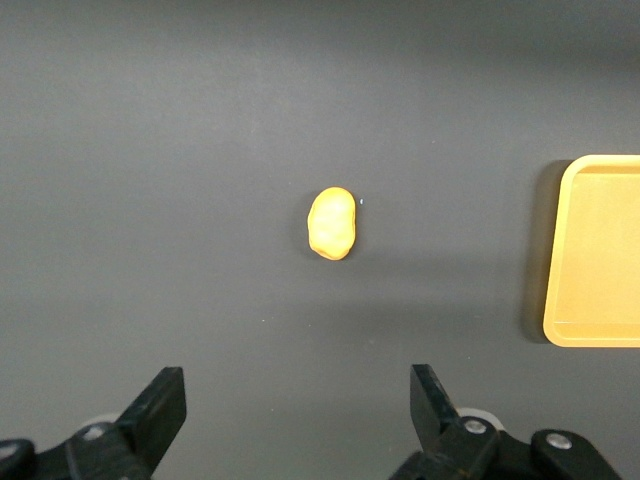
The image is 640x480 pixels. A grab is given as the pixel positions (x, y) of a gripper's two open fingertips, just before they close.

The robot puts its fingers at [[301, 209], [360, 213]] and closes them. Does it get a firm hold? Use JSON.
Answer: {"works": true}

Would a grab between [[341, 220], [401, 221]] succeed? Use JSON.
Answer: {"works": false, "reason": "finger_hits_object"}

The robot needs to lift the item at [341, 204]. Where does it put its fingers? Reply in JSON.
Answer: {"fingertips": [[300, 223], [360, 222]]}

